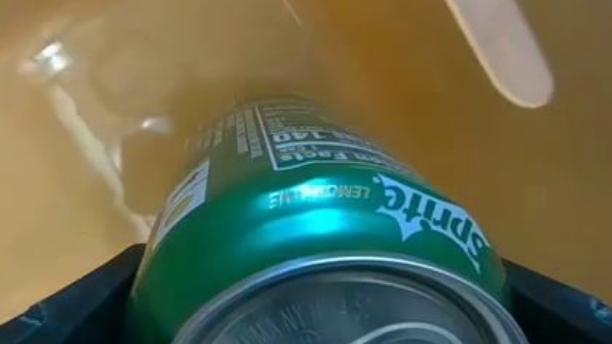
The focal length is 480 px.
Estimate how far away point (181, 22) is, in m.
0.187
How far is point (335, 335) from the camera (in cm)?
6.6
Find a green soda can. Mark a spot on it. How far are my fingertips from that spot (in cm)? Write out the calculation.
Where the fingertips would meet: at (310, 268), depth ≈ 10.9 cm
Green soda can: at (324, 337), depth ≈ 6.6 cm
Forward = object depth - fingertip depth = 6.6 - 10.9 = -4.3 cm
Right of the fingertips ≈ -0.2 cm
Down from the fingertips ≈ 0.2 cm
Total distance = √(forward² + right² + down²) = √((-4.3)² + (-0.2)² + 0.2²) = 4.3 cm
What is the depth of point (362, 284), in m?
0.065
